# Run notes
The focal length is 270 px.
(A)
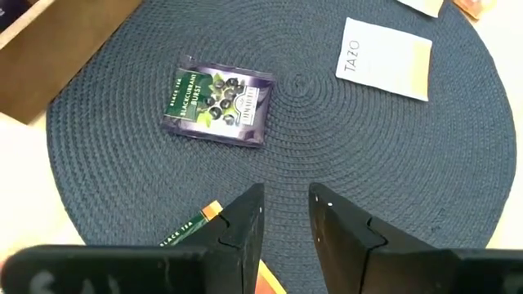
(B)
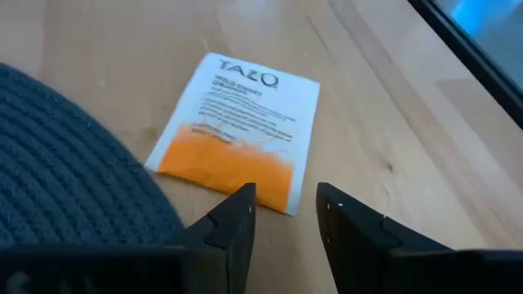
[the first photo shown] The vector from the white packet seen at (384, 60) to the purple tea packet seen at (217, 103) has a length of 15.3 centimeters.
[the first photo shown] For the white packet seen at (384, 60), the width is 8.1 centimeters.
